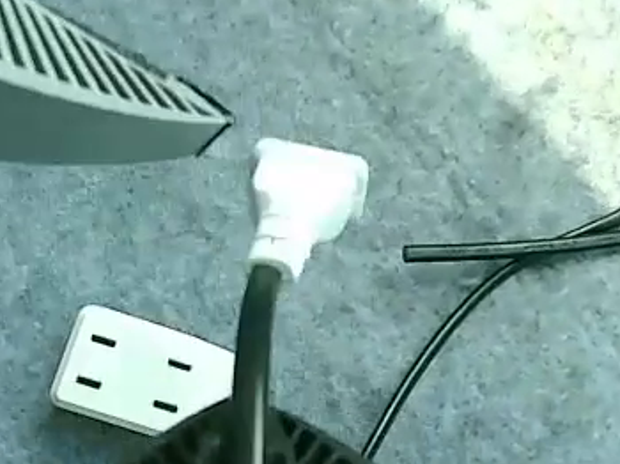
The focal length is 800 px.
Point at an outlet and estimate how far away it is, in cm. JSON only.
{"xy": [135, 374], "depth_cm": 21.8}
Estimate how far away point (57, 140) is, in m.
0.133
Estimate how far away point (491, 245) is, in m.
0.248
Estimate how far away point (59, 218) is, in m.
0.240
